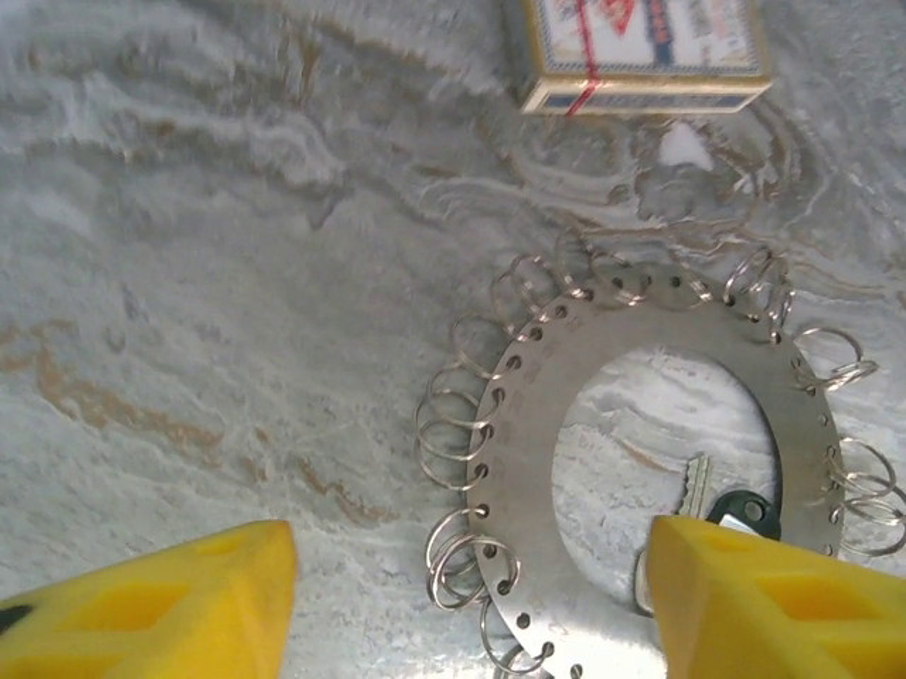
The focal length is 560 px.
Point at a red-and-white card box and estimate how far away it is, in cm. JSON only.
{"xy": [643, 48], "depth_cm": 18.0}
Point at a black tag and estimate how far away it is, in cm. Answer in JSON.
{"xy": [722, 507], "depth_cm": 18.5}
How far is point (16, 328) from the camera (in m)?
0.15
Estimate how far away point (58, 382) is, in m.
0.15
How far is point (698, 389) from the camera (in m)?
0.19
